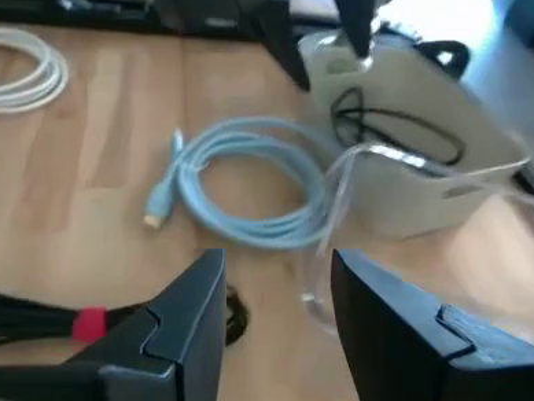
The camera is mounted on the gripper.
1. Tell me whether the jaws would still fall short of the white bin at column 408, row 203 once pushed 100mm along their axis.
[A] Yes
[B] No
A
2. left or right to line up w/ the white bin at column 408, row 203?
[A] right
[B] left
A
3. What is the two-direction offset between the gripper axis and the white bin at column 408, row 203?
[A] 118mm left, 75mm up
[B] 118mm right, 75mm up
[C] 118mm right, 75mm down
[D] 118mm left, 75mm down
C
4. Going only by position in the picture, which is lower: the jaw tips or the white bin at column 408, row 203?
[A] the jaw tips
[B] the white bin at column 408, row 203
A
